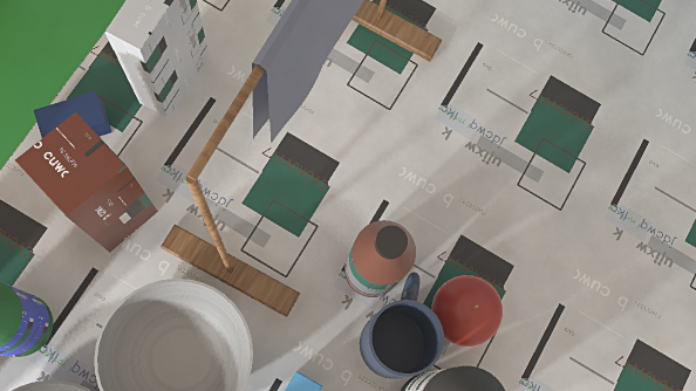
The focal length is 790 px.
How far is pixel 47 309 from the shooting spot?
0.850 metres

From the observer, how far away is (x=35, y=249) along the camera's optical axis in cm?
87.7

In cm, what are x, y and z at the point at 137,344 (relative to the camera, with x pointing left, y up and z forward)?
(22.5, -16.0, 84.9)

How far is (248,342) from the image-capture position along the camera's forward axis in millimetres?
809

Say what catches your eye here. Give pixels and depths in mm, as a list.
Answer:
- mug (402, 336): 880 mm
- box (159, 36): 774 mm

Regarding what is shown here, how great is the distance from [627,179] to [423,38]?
30.1 cm

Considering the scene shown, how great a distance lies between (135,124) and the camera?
3.021 ft

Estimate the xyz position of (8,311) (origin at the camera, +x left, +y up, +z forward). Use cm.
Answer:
(31.3, -10.7, 73.5)

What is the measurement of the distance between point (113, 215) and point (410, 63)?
399 mm

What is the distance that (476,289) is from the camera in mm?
835

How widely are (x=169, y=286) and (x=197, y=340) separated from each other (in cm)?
7.4

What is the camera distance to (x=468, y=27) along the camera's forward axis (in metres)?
0.985

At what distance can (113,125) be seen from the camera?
91.8 centimetres

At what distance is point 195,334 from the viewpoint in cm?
86.3
